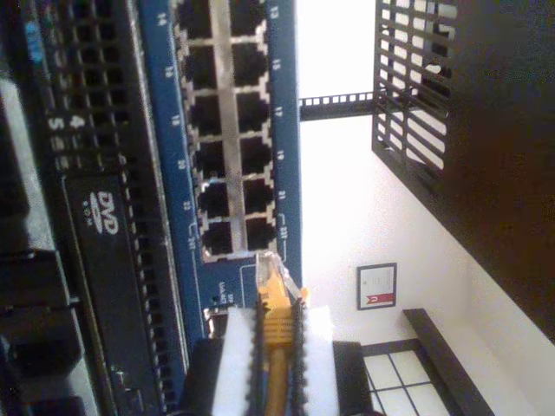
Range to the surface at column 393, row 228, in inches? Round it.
I'd estimate 169 inches.
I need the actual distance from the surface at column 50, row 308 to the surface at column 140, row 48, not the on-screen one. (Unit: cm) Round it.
Looks like 8 centimeters.
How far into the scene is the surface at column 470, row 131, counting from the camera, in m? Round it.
0.38 meters, roughly.
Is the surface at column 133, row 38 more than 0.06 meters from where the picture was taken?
Yes
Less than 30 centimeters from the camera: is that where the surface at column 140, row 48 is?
Yes
